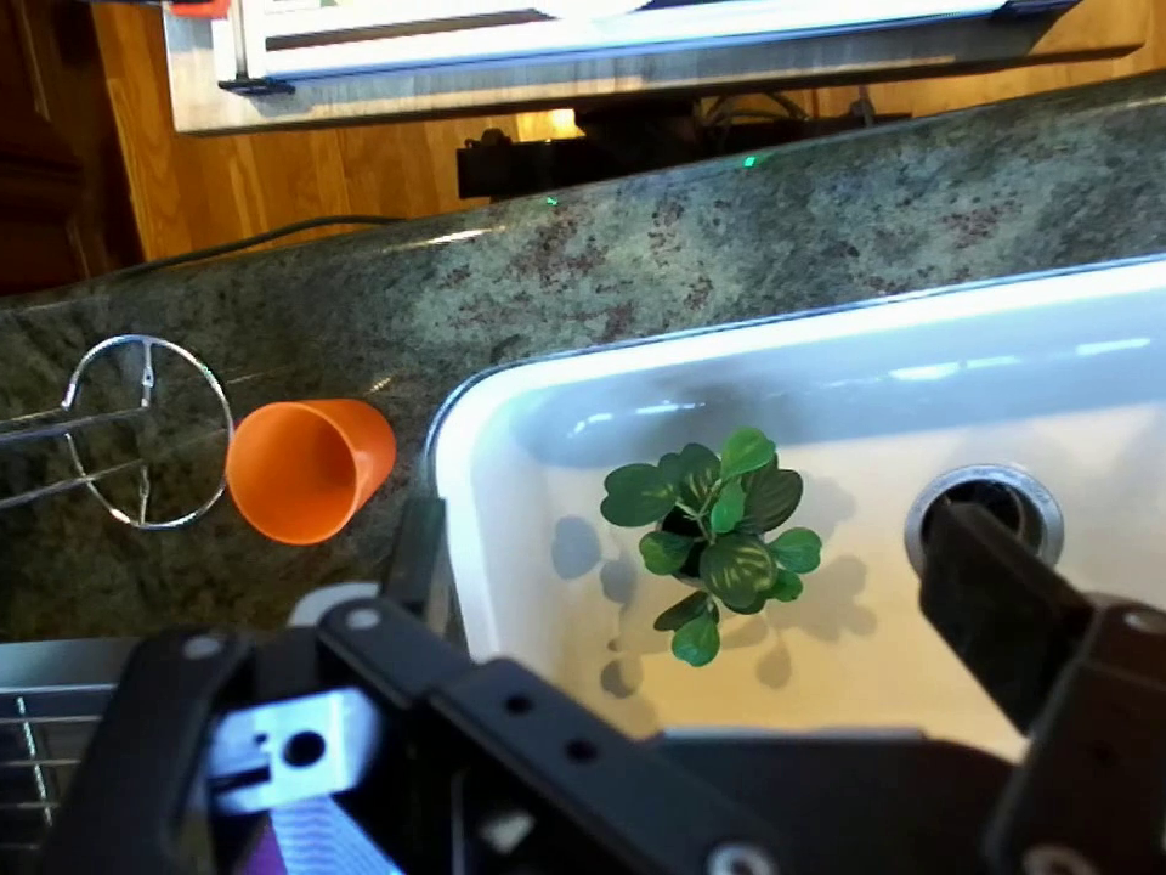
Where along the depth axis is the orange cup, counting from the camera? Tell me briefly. 52.3 centimeters from the camera.
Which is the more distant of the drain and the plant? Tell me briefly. The drain is more distant.
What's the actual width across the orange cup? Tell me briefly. 8.8 centimeters
